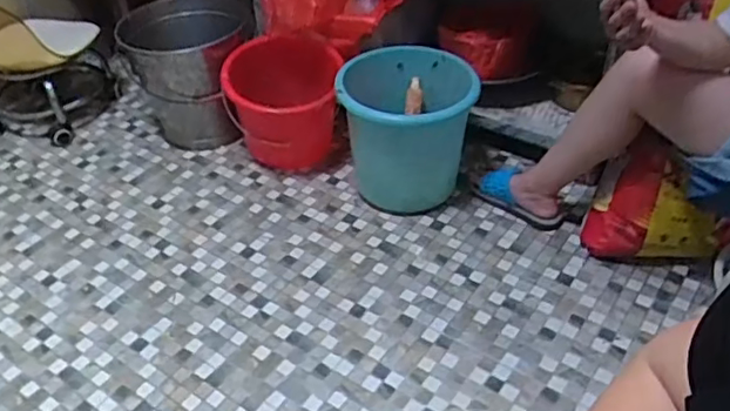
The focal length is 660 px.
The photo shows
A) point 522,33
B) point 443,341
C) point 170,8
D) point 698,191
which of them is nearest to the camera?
point 698,191

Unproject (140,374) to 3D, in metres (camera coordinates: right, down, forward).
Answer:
(-0.408, 0.306, 1.206)

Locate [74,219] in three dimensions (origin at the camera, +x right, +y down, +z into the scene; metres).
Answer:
(-0.675, 0.031, 1.542)

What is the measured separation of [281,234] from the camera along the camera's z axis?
1.47 meters

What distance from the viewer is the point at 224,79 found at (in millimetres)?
1504

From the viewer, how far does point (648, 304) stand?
1.25 meters

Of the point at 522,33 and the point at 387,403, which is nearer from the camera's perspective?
the point at 387,403

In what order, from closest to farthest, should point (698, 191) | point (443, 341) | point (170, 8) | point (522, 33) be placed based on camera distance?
1. point (698, 191)
2. point (443, 341)
3. point (522, 33)
4. point (170, 8)

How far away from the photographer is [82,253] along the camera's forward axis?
4.786 feet

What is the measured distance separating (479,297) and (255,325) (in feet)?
1.44

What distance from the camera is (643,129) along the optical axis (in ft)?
3.94

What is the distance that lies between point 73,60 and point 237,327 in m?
0.99

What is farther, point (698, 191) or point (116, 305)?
point (116, 305)

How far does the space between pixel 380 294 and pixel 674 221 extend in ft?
1.88

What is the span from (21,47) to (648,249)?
154.9cm

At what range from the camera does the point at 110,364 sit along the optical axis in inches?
48.50

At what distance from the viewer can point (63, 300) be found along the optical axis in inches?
53.61

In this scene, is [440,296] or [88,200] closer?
[440,296]

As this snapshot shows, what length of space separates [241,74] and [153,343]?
2.089 feet

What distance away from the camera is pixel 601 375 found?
3.818 ft

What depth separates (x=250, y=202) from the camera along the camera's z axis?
155.3 centimetres

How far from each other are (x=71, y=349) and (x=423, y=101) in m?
0.90

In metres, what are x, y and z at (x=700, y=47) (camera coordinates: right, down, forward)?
(0.506, -0.238, 1.002)
